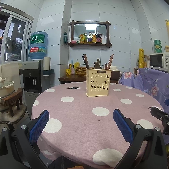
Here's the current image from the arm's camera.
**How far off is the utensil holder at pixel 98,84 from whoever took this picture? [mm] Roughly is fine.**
438mm.

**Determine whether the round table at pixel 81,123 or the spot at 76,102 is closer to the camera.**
The round table at pixel 81,123.

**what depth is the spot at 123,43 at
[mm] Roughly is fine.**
1246mm.

